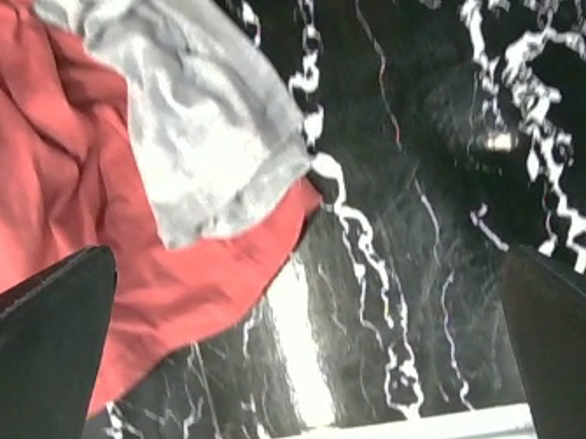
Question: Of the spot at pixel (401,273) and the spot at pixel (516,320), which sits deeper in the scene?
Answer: the spot at pixel (401,273)

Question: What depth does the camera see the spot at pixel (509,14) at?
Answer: 39 cm

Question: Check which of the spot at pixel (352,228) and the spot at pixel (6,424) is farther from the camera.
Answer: the spot at pixel (352,228)

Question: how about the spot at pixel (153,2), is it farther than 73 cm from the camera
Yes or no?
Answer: no

